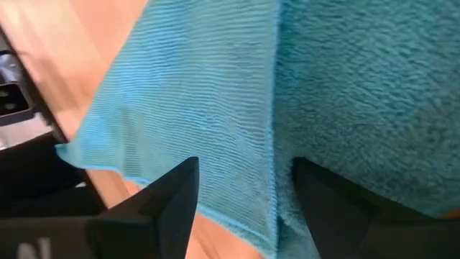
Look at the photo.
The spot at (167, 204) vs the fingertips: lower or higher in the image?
In the image, the spot at (167, 204) appears lower than the fingertips.
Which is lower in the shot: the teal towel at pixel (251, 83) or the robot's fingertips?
The robot's fingertips are lower in the shot.
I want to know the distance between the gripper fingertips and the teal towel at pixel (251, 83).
Close to 4.0 cm.
